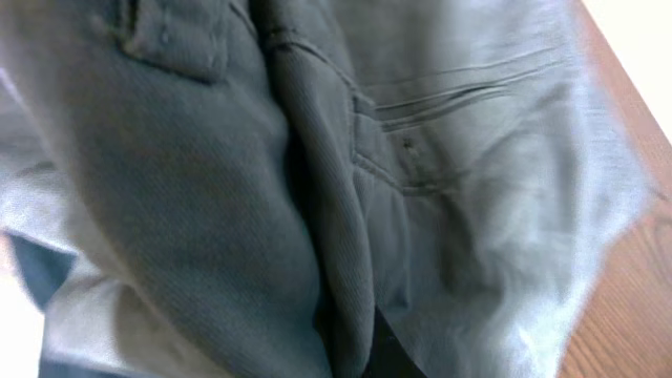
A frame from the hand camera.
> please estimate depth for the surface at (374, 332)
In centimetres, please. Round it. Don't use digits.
Seven centimetres
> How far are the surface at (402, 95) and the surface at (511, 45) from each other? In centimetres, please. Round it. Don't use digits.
Thirteen centimetres
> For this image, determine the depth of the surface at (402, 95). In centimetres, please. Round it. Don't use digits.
Twenty-eight centimetres
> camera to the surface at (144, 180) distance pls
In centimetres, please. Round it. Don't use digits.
Eight centimetres
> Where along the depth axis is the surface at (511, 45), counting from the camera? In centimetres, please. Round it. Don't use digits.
Thirty-two centimetres
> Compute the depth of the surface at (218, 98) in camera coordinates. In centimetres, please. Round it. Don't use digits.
Nine centimetres
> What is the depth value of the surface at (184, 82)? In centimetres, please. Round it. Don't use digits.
Eight centimetres
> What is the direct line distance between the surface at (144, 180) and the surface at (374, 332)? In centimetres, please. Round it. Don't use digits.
Six centimetres
